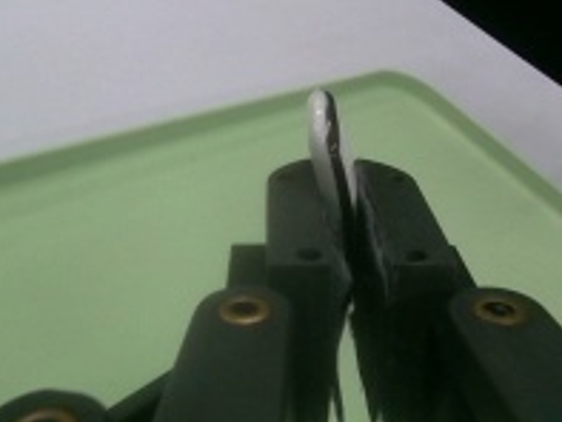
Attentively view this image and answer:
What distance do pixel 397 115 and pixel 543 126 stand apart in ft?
0.523

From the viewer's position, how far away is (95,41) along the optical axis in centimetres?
31.2

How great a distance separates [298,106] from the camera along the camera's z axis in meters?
0.338

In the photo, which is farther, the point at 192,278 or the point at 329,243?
the point at 192,278

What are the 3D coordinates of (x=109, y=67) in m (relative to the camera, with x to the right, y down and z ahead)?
(-0.085, -0.072, 0.302)

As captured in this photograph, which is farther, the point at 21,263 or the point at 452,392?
the point at 21,263

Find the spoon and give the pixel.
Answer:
[329, 155]

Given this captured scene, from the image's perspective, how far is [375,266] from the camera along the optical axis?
0.083 meters

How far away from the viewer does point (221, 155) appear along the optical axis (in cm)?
28.5

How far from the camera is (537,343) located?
0.066 metres

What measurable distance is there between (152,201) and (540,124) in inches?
13.68

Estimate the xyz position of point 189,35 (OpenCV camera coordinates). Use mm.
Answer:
(-54, -103, 356)

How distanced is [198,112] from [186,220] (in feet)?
0.201

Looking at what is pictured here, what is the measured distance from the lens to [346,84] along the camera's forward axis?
1.212ft

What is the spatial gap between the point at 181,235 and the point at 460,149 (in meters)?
0.214

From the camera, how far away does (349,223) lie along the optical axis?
0.314ft

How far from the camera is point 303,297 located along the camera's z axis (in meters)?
0.078

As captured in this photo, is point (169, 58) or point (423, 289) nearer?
point (423, 289)
